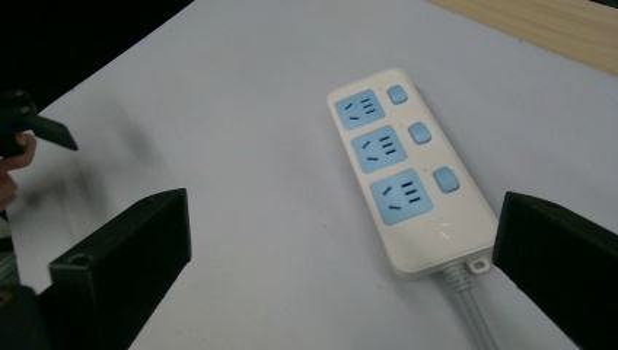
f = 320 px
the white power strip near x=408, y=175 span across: 0.07 m
